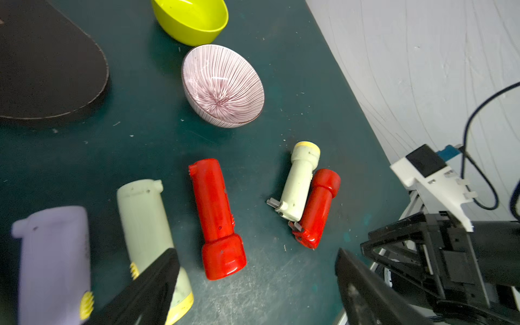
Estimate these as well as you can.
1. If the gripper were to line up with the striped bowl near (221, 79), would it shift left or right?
left
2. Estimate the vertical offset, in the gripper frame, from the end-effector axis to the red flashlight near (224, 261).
8.6 cm down
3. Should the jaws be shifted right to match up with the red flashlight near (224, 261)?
no
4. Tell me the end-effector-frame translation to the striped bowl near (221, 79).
5.5 cm left, 6.1 cm up, 23.7 cm forward
